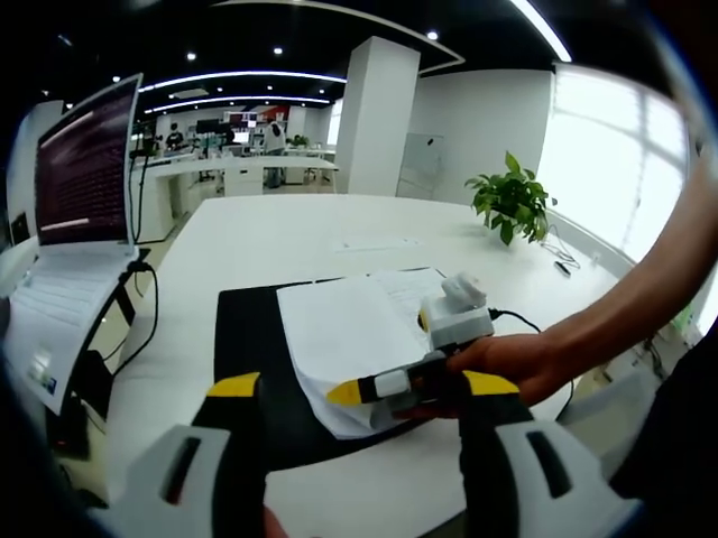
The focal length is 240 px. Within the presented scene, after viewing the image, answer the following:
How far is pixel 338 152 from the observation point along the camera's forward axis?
116.71 inches

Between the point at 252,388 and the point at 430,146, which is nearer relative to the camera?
the point at 252,388

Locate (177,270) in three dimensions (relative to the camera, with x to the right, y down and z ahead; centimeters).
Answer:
(-40.8, 0.4, 40.8)

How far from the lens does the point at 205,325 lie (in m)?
0.306

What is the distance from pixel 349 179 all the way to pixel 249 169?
127.6 cm

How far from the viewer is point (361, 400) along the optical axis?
205 mm

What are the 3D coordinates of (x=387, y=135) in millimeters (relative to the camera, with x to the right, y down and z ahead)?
(332, -1718, 2678)

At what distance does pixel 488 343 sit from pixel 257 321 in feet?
1.050

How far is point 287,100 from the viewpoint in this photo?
569.3 cm

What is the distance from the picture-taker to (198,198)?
3248 mm

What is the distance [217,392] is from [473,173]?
314.4 centimetres

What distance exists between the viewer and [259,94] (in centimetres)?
492.1

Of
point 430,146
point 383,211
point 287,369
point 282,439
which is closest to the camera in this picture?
point 282,439

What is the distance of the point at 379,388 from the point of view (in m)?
0.197

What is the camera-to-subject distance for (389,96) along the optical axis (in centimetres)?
236.4

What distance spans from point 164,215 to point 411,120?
3826 mm

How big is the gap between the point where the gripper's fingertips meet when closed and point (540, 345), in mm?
144

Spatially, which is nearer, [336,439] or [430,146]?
[336,439]

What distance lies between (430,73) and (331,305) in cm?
421.0

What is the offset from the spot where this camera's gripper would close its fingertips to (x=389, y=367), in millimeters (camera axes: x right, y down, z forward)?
(34, 74, 182)

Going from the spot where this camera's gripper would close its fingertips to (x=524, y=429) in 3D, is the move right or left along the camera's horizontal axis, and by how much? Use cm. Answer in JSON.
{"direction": "right", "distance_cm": 5.1}

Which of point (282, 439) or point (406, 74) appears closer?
point (282, 439)

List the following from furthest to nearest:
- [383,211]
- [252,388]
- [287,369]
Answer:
[383,211] → [287,369] → [252,388]

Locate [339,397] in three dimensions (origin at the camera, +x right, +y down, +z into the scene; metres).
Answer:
(-0.023, 0.134, 0.220)

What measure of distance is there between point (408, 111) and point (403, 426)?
329.7 cm

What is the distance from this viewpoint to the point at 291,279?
0.452 m

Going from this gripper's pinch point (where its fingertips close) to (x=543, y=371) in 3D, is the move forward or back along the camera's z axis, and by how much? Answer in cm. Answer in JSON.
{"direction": "forward", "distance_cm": 1.9}
